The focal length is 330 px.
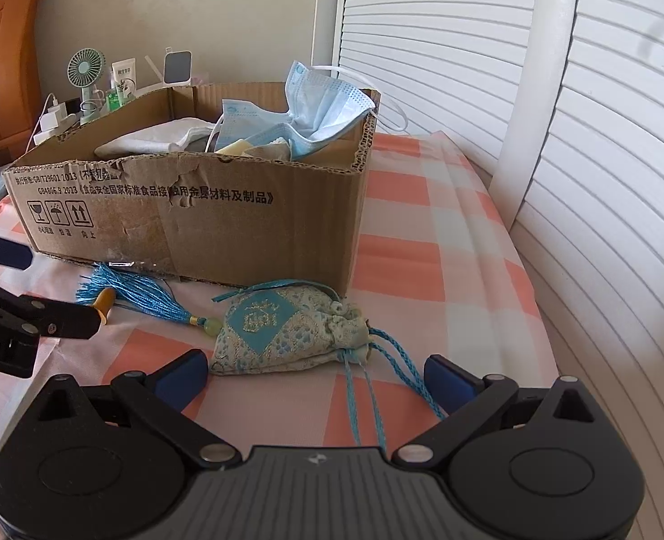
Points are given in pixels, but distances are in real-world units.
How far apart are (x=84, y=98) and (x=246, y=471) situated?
0.915m

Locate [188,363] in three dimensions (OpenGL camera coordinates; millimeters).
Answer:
(-53, -34, -112)

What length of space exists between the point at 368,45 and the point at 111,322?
0.761 meters

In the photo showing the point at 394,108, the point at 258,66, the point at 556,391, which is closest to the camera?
the point at 556,391

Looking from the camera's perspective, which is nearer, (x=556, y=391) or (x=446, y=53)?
(x=556, y=391)

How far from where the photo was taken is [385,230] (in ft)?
0.785

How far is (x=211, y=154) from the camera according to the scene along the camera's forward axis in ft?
0.437

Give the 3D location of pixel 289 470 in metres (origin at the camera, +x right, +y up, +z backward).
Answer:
(-0.007, -0.035, -0.051)

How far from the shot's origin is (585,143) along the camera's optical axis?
20.9 centimetres

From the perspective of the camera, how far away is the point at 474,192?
31.1 centimetres

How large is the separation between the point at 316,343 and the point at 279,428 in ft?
0.131

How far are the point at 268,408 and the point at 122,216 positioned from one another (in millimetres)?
128

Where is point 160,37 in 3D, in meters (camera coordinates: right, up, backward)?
(-0.473, 0.663, -0.688)

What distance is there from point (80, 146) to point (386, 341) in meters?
0.296

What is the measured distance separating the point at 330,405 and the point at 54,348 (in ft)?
0.507

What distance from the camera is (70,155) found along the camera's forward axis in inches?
8.42

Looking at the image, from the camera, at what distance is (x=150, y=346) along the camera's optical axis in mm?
153

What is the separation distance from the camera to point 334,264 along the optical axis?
0.529 ft

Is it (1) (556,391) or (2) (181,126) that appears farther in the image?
(2) (181,126)

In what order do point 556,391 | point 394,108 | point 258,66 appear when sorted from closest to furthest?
point 556,391
point 394,108
point 258,66

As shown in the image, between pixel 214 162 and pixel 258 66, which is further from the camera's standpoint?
pixel 258 66

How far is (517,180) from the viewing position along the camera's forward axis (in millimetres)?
297

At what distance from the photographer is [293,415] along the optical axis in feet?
0.433
